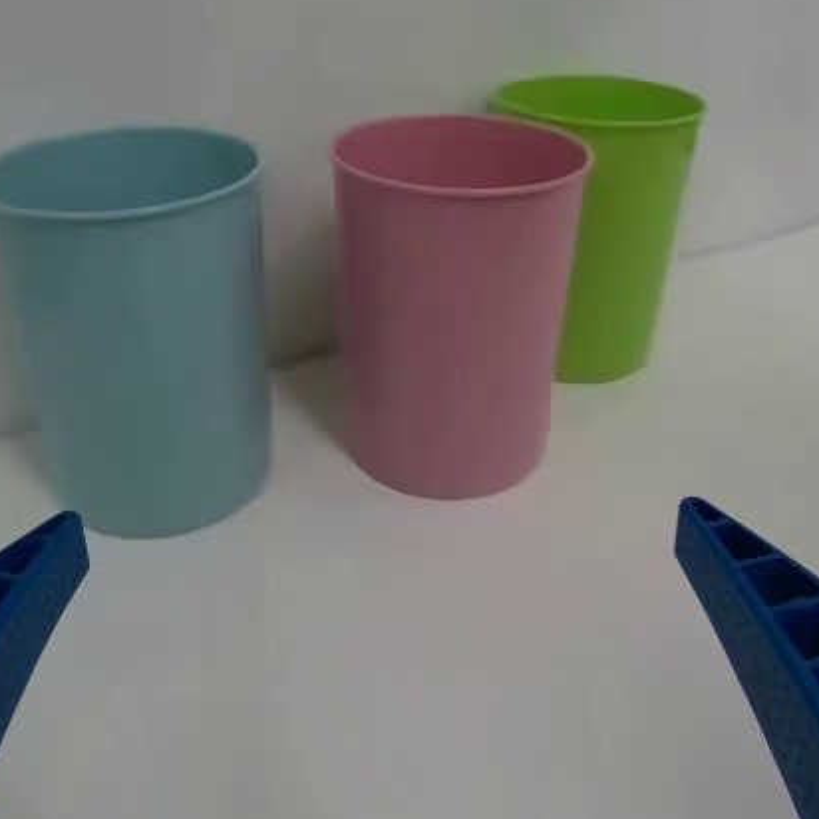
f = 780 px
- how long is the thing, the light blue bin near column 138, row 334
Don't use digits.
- Twenty-seven centimetres.
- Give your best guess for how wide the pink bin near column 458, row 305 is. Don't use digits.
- Fourteen centimetres.
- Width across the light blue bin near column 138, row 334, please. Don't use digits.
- Fifteen centimetres.
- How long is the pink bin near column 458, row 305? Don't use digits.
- Twenty-seven centimetres.
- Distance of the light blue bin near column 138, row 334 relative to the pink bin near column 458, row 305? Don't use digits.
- Eighteen centimetres.
